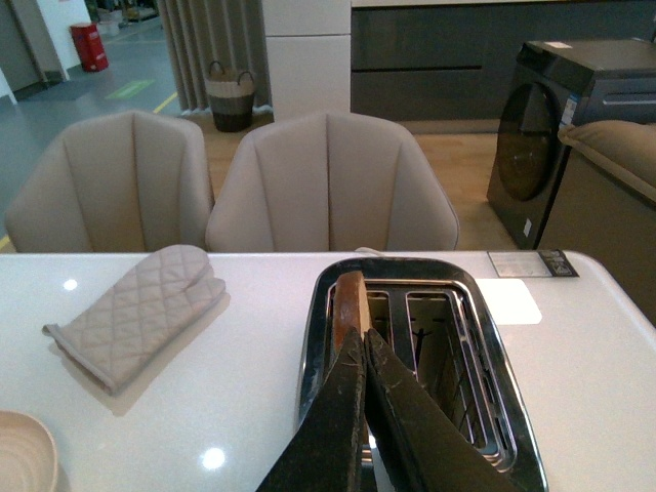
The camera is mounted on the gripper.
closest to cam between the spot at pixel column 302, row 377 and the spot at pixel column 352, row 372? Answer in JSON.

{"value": "spot at pixel column 352, row 372"}

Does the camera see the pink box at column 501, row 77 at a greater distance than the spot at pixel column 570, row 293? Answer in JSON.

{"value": null}

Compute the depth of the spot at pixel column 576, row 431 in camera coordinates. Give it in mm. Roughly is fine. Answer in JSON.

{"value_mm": 454}

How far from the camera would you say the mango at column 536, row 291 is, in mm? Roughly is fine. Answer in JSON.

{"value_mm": null}

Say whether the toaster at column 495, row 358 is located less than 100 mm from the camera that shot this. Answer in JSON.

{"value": false}

